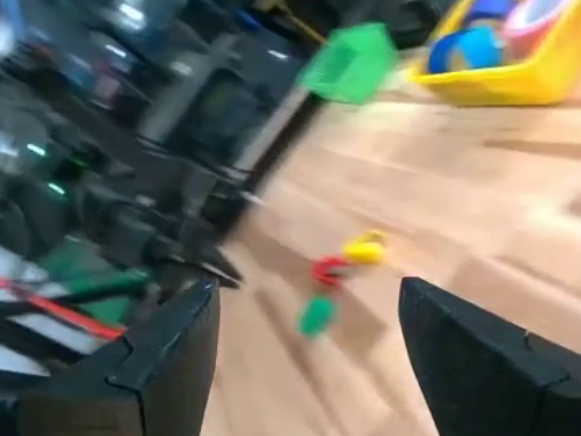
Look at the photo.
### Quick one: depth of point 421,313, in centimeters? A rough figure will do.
9 centimeters

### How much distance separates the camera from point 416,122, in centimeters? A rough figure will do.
51 centimeters

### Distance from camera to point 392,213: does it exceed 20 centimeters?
yes

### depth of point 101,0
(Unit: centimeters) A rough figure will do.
297 centimeters

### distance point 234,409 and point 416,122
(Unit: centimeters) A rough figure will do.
37 centimeters

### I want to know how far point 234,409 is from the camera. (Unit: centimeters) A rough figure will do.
45 centimeters

